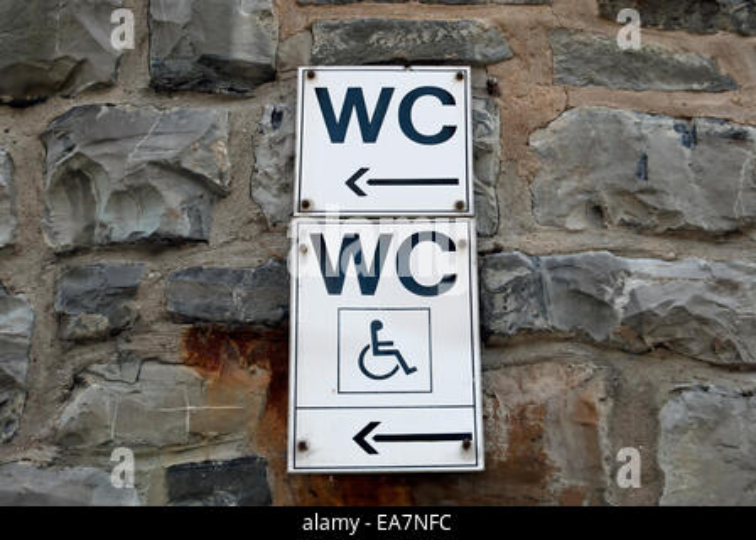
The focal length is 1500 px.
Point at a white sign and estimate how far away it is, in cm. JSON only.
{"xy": [383, 346], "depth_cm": 245.8}
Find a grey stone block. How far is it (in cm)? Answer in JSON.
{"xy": [407, 43], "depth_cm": 263.0}
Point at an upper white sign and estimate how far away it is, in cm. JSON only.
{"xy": [383, 142], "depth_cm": 254.7}
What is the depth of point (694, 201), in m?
2.59
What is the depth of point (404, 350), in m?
2.46
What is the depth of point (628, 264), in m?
2.55
